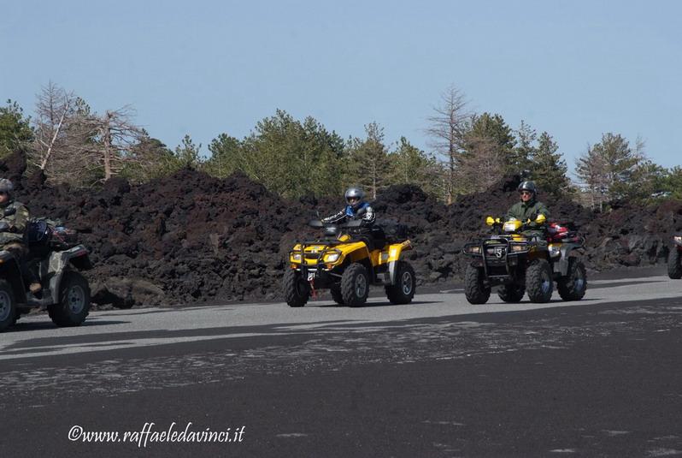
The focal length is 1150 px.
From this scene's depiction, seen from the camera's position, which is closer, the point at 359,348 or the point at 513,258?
the point at 359,348

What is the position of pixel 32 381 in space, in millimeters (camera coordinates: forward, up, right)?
(10633, -1405, -2845)

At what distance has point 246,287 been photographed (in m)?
30.1

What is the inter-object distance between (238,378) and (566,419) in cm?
350

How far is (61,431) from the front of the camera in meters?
7.96

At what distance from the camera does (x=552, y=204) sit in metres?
56.7

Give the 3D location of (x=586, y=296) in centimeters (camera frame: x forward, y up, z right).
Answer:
(2445, -143, 522)

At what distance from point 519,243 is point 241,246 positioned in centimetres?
1848

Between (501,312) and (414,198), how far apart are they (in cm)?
3425

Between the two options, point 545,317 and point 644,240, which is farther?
point 644,240

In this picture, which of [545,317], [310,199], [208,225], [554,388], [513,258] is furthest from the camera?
[310,199]

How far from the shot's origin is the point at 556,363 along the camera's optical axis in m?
11.7

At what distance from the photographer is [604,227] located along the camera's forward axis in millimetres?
52594

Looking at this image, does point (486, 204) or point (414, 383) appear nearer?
point (414, 383)

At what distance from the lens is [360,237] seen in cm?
2247

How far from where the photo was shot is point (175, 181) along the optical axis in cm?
4794

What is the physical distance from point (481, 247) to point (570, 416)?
1401cm

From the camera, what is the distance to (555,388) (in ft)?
32.4

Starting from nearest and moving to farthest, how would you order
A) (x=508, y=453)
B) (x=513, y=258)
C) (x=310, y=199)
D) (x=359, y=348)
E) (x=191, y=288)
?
(x=508, y=453) < (x=359, y=348) < (x=513, y=258) < (x=191, y=288) < (x=310, y=199)

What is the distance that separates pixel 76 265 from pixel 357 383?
29.9ft

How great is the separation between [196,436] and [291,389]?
2181mm

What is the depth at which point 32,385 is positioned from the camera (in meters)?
10.3

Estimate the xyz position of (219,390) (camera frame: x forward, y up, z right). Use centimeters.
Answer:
(985, -138, -104)
